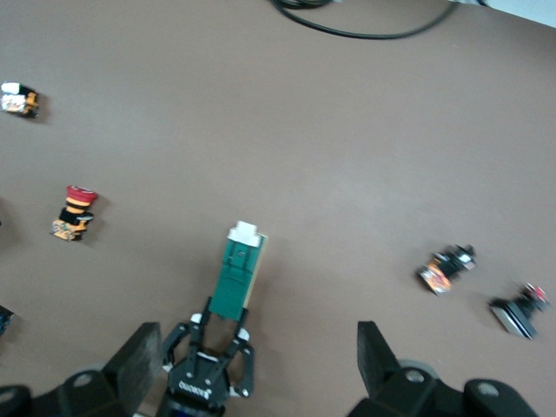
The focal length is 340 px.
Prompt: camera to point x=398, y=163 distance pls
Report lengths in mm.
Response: 472 mm.

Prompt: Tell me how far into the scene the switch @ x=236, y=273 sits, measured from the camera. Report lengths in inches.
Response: 17.8 in.

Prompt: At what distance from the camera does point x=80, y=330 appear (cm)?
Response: 49.6 cm.

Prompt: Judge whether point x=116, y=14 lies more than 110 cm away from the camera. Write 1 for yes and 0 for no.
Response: 0

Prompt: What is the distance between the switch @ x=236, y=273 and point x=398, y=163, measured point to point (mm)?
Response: 271 mm.

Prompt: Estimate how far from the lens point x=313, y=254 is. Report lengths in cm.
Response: 47.6 cm.

